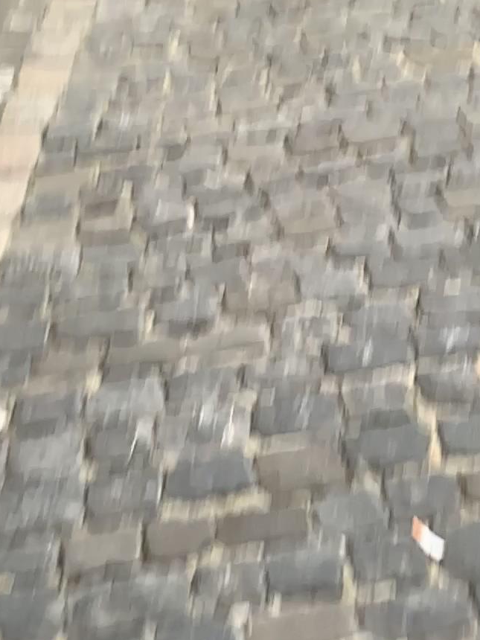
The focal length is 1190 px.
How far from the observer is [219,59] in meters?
3.52

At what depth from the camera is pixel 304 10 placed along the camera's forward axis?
3.77m

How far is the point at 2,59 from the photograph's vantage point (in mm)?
3587

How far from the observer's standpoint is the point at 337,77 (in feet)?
10.9
